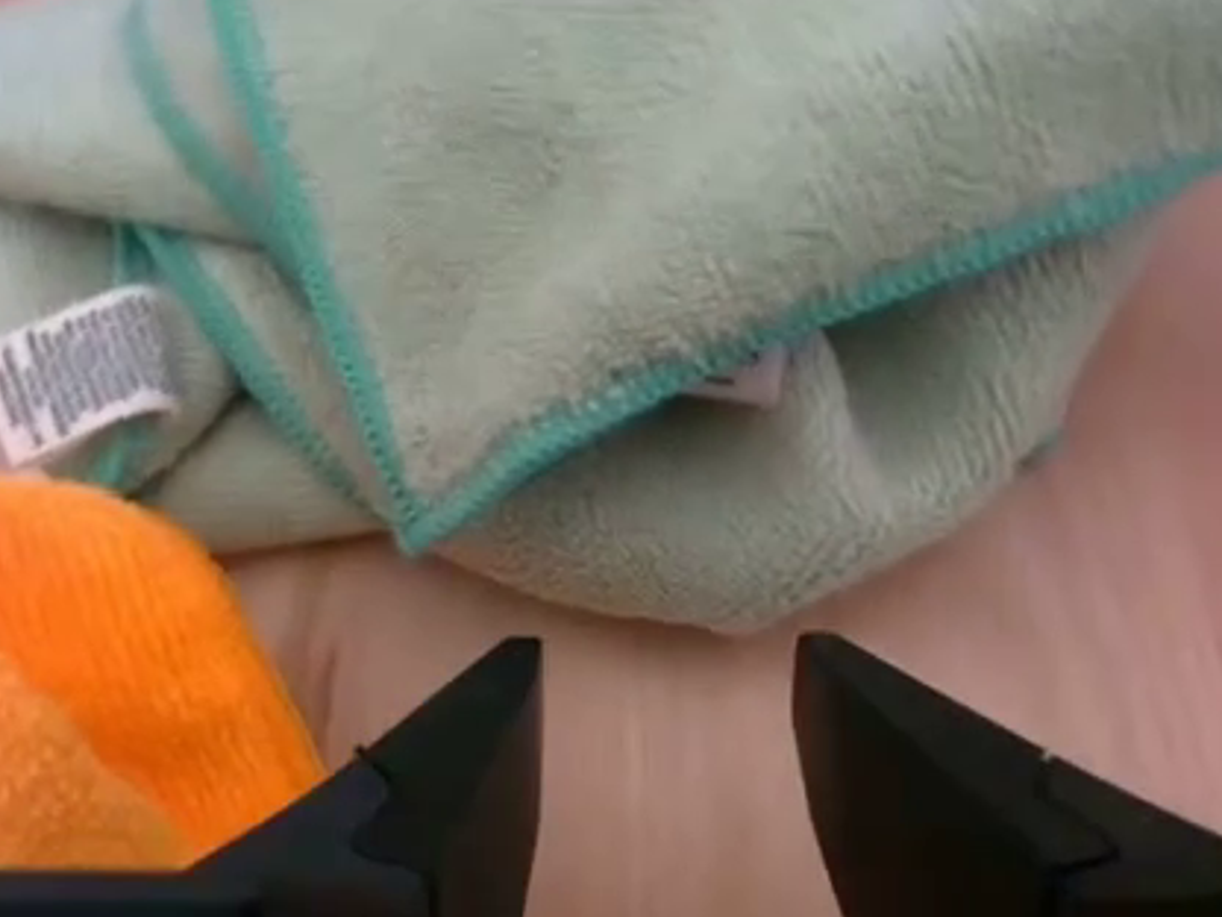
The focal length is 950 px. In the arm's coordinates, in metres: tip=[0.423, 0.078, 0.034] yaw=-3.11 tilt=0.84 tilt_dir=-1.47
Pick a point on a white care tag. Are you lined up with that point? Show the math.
White care tag: pixel (66, 380)
Where the gripper would land if it went straight down: (665, 754)
Offset right in the picture: about -0.089 m
Offset up in the picture: about 0.052 m
Picture right, in the arm's axes = (cos(yaw), sin(yaw)) = (cos(-3.11), sin(-3.11)) = (-1.000, -0.032)
Picture up, in the arm's axes = (-sin(yaw), cos(yaw)) = (0.032, -1.000)
Move = offset right * picture right + offset up * picture up = -0.089 * (-1.000, -0.032) + 0.052 * (0.032, -1.000) = (0.091, -0.049) m
Goal = tip + move = (0.423, 0.078) + (0.091, -0.049) = (0.514, 0.029) m
Distance to move = sqrt(0.091^2 + (-0.049)^2) = 0.103 m
Lined up (within 0.02 m)? 0.103 >= 0.02, so no
